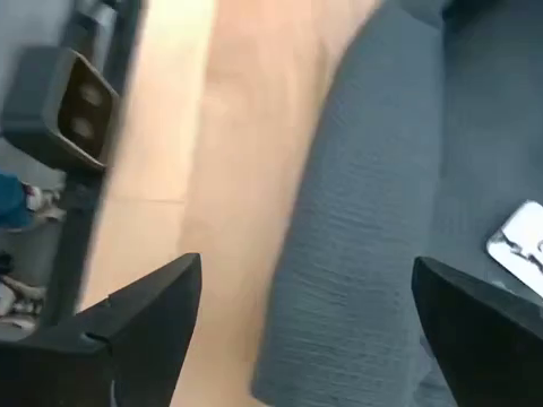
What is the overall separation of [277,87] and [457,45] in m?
0.11

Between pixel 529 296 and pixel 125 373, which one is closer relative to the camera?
pixel 125 373

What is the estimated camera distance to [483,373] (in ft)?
0.24

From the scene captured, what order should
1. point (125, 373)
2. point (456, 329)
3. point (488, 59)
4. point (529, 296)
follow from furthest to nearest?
1. point (488, 59)
2. point (529, 296)
3. point (456, 329)
4. point (125, 373)

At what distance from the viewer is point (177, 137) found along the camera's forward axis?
20.6 cm

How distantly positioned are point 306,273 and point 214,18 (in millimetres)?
179

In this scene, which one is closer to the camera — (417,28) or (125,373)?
(125,373)

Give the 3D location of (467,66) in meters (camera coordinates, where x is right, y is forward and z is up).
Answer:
(0.113, 0.209, 0.079)

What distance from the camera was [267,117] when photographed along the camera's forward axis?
0.682 feet

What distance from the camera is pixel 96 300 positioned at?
7.14 inches

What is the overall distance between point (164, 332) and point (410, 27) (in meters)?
0.18

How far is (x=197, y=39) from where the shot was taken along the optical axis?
0.23 meters

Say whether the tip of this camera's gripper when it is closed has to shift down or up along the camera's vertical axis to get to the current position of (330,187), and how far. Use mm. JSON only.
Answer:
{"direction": "up", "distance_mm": 26}

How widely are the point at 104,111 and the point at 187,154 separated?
4.6 cm

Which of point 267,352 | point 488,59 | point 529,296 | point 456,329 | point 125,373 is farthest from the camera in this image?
point 488,59

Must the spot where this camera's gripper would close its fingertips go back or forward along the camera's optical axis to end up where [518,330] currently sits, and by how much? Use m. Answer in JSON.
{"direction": "back", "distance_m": 0.044}

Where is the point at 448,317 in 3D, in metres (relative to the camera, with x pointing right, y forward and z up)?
(0.042, 0.086, -0.027)

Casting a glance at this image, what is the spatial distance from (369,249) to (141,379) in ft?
0.31

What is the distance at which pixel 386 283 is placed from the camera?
0.438 feet

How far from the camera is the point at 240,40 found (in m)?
0.23

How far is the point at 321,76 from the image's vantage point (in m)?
0.21

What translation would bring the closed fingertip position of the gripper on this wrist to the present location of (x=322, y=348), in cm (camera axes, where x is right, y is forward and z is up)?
(0.5, 1.3, -2.9)

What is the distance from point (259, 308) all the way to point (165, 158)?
3.74 inches

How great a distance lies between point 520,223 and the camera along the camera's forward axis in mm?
183

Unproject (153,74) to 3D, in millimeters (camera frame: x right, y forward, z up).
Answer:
(-71, 220, 77)

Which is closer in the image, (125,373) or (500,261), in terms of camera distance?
(125,373)

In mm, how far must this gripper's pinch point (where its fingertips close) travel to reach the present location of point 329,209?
38
